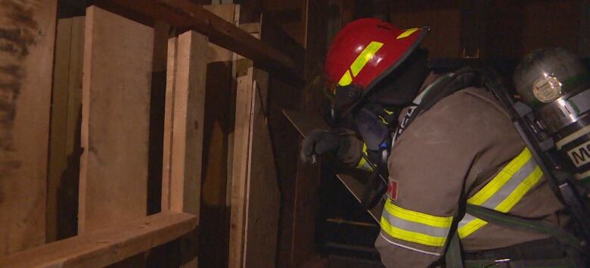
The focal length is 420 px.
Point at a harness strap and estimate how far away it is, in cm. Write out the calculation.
Pixel: (524, 225)
Edge pixels: (465, 207), (583, 247)
Size in pixels = sqrt((583 - 465)**2 + (247 - 207)**2) = 125 px
Actual size ~ 30.6 cm
Depth = focal length * actual size / size in pixels = 420 * 30.6 / 125 = 102.8 cm
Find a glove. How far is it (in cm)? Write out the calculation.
Pixel: (319, 144)
Edge pixels: (301, 151), (340, 137)
Size in pixels = sqrt((340 - 301)**2 + (151 - 137)**2) = 41 px
Actual size ~ 14.0 cm
Depth = focal length * actual size / size in pixels = 420 * 14.0 / 41 = 143.4 cm
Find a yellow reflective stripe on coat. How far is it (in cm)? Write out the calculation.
Pixel: (503, 190)
Edge pixels: (458, 232), (534, 160)
Size in pixels = sqrt((534 - 458)**2 + (232 - 160)**2) = 105 px
Actual size ~ 25.6 cm
Depth = focal length * actual size / size in pixels = 420 * 25.6 / 105 = 102.4 cm
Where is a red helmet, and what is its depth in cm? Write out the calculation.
Pixel: (369, 51)
Edge pixels: (325, 70), (427, 27)
Size in pixels = sqrt((427 - 325)**2 + (70 - 27)**2) = 111 px
Actual size ~ 33.2 cm
Depth = focal length * actual size / size in pixels = 420 * 33.2 / 111 = 125.6 cm
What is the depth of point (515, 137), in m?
1.048
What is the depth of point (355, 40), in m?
1.289
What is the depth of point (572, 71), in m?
1.088
